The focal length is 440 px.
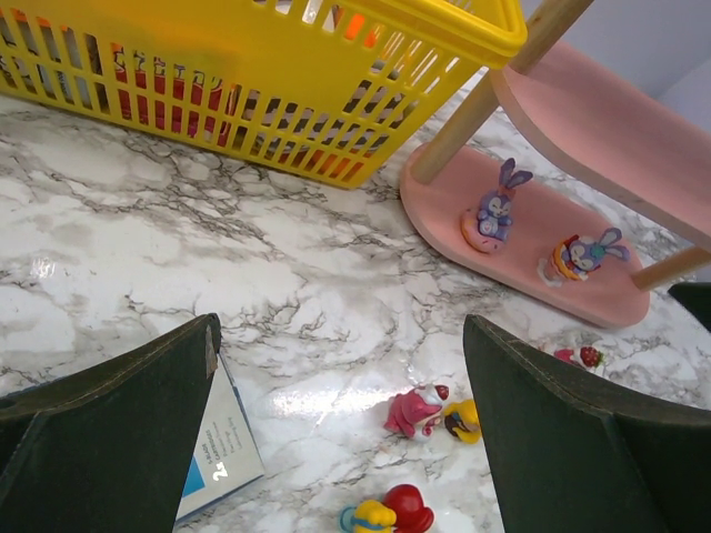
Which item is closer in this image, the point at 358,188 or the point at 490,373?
the point at 490,373

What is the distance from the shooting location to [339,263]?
45.4 centimetres

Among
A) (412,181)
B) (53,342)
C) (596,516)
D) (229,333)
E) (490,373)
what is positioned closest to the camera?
(596,516)

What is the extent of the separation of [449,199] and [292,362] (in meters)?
0.271

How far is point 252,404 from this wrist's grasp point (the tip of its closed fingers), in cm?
24.4

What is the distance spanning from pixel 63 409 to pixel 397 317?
392 mm

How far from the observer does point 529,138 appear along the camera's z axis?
0.361 m

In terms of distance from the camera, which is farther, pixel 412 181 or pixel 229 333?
pixel 412 181

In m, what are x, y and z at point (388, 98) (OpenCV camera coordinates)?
(0.025, -0.144, 0.360)

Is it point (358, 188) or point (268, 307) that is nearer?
point (268, 307)

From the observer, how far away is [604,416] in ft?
0.214

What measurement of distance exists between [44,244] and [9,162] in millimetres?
84

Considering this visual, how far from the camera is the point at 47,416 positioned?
2.71 inches

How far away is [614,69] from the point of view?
2.715 ft

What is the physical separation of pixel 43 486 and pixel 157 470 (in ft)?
0.129

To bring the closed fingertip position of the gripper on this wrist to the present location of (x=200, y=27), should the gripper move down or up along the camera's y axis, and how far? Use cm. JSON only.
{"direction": "up", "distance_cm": 19.3}

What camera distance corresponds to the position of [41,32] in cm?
31.8

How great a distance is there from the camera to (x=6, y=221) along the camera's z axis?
0.343 meters

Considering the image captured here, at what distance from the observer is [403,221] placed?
51.4 cm

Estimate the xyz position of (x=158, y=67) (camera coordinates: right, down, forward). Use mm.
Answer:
(-160, -164, 344)

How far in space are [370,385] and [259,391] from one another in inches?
4.10

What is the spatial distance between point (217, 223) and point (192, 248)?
0.117 ft

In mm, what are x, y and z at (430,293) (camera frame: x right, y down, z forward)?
(80, 24, 486)

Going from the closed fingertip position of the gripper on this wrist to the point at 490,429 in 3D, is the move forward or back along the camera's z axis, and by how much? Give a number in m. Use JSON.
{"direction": "back", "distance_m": 0.028}

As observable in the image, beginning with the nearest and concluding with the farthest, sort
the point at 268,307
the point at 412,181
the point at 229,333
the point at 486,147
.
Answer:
the point at 229,333
the point at 268,307
the point at 412,181
the point at 486,147

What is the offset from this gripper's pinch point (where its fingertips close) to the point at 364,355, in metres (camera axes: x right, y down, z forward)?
(0.013, 0.062, 0.272)

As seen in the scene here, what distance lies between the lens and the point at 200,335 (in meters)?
0.133
